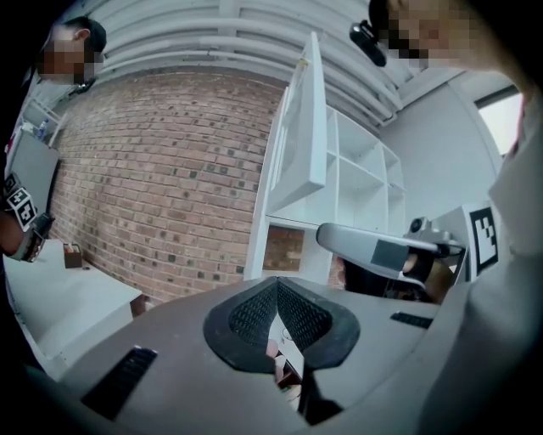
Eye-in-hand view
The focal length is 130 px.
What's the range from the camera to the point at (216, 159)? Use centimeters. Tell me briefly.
The point at (216, 159) has a depth from the camera of 65.9 centimeters.
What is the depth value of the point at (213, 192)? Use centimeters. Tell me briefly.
The camera is separated from the point at (213, 192) by 64.5 centimeters.
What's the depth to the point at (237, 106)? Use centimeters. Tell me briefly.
The point at (237, 106) sits 71.1 centimeters from the camera.
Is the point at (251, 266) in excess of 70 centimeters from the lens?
No.
